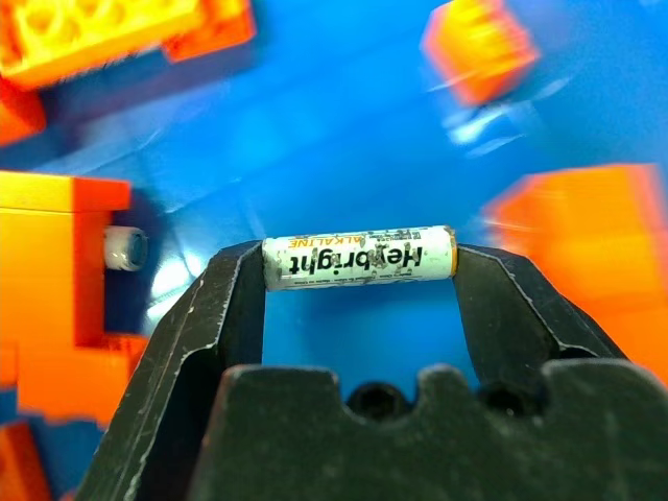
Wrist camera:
Q1. how far apart the orange plastic block seen at (476,44) and the battery seen at (383,256)
Measure in inches.
A1. 3.1 inches

Q2. Next: overall length of the battery. Measure in inches.
A2. 1.9 inches

Q3. I'm wondering whether the battery is less wide than 1 inch.
A3. yes

Q4. Which object, the battery or the orange plastic block seen at (476,44), has more distance to the camera?
A4. the orange plastic block

